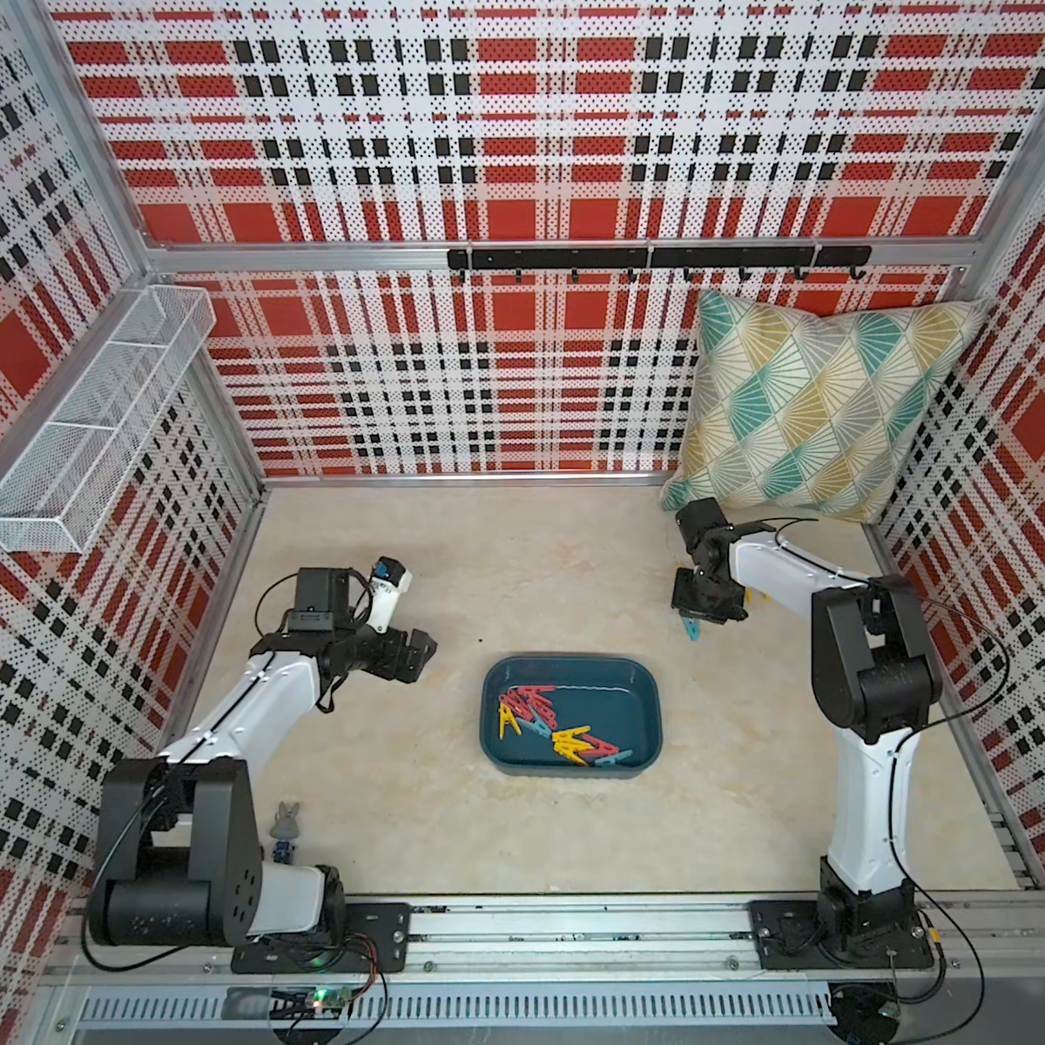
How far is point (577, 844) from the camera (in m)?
0.828
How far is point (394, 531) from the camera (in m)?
1.172
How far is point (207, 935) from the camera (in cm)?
42.5
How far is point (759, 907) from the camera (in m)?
0.768
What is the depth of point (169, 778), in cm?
46.1
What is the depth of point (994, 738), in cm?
92.8
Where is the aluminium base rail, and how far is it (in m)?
(513, 974), 0.735 m
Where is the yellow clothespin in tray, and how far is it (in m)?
(568, 743), 0.897 m
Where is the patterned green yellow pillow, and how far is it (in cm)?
(798, 413), 96.4 cm
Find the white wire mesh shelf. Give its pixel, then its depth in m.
(61, 488), 0.705 m
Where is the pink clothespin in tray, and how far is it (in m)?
(527, 701), 0.936 m
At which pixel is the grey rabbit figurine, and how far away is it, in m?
(285, 827), 0.814 m
